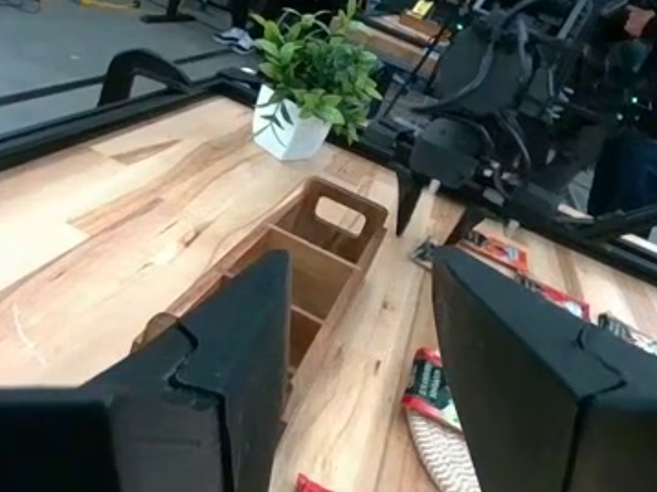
> How far should you strafe to line up with the wooden tray seen at (318, 270)? Measure in inches.
left by 0.3
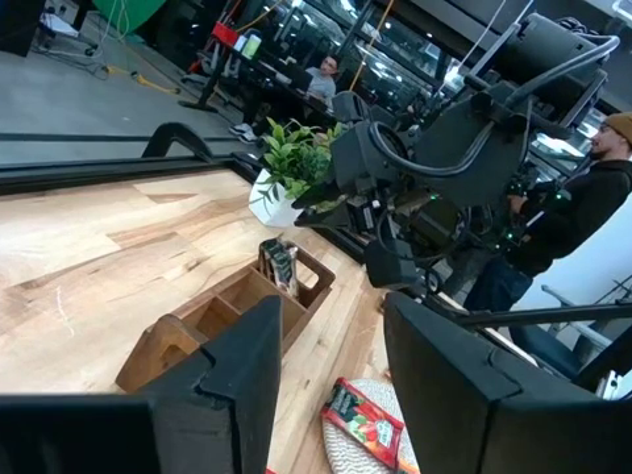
> How far should you strafe to line up with the wooden tray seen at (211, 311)? Measure in inches.
left by 3.1
